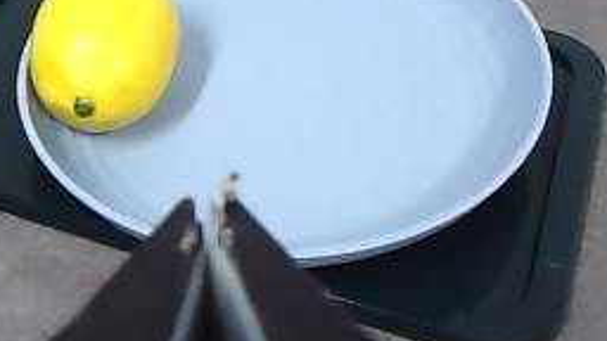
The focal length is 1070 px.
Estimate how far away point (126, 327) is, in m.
0.095
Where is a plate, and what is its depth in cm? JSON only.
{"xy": [380, 81], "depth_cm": 42.0}
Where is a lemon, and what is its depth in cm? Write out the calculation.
Position in the image: (107, 41)
Opposite edges: (32, 43), (179, 43)
Size in the image = 179 - 32 = 147 px
Actual size ≈ 5.4 cm
Distance from the camera = focal length × actual size / size in the image = 1070 × 5.4 / 147 = 39.3 cm
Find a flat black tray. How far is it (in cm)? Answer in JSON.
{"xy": [510, 273], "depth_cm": 35.5}
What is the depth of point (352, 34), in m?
0.442
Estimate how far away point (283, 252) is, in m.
0.113
